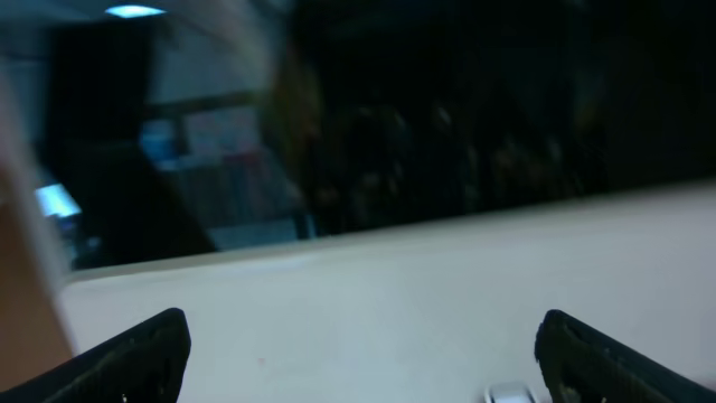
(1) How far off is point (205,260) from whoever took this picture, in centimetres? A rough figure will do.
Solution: 67 cm
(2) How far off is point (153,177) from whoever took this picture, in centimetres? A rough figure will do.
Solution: 64 cm
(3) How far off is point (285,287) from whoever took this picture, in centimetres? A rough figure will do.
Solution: 65 cm
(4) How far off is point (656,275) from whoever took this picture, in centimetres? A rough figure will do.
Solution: 64 cm
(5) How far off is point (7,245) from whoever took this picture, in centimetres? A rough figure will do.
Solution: 58 cm
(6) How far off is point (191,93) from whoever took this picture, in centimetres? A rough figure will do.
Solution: 61 cm
